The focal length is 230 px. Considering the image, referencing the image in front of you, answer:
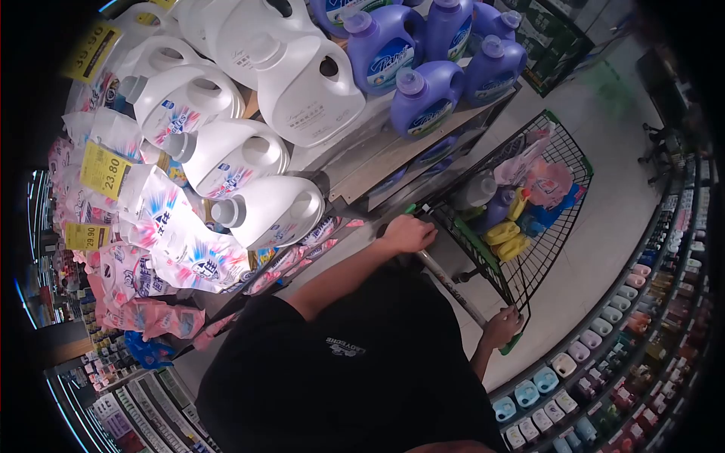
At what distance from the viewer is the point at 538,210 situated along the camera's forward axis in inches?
30.08

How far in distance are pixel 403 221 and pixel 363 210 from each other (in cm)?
49.6

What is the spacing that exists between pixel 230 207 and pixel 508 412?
198.9 centimetres

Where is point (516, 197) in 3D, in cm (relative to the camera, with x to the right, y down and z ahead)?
(61.5, -12.5, 77.8)

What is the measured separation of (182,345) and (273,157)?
1125 millimetres

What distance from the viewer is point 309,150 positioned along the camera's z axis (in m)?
0.60

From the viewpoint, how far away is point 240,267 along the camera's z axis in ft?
1.93

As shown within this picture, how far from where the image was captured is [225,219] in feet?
1.27

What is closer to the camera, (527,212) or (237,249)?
(237,249)

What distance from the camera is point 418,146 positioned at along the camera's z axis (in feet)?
2.15

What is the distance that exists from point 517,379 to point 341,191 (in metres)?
1.93

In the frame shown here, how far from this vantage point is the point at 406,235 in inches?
20.75

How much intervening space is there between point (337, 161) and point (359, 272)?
0.38 m

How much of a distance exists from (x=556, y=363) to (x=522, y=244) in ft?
4.29

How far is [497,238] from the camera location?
83.8cm

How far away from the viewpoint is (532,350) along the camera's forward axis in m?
1.25

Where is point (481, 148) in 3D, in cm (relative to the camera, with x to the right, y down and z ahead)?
(77.2, -52.3, 131.2)

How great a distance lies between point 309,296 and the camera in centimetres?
40.7

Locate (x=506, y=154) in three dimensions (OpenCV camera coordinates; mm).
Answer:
(583, -304, 784)
